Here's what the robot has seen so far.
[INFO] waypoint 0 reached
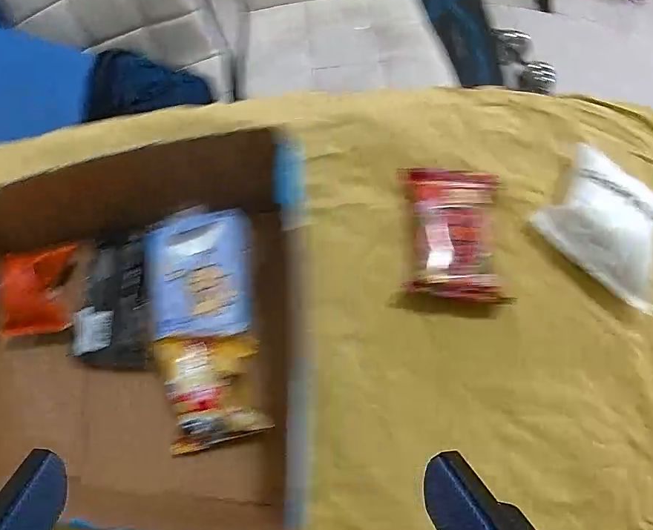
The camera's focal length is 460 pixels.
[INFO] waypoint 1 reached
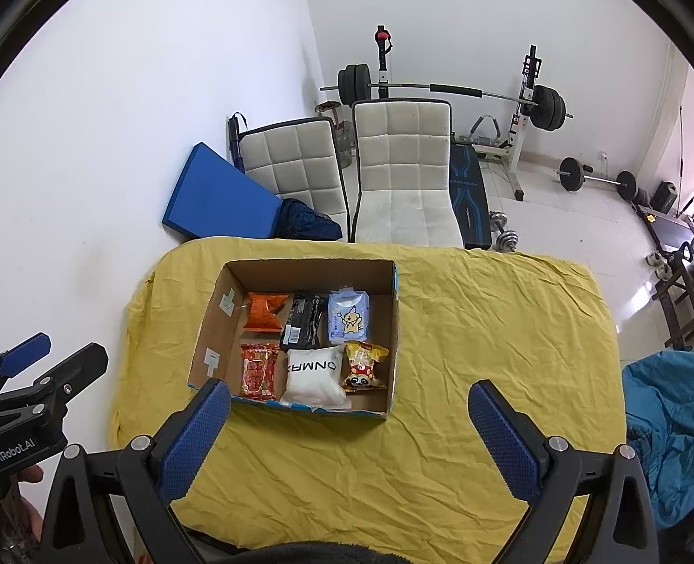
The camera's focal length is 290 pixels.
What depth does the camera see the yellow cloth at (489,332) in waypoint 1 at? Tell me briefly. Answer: Depth: 49.4 cm.
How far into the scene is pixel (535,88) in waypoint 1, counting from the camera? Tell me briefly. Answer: It's about 123.0 cm away.
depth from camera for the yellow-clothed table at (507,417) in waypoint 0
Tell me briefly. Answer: Approximately 31.1 cm.
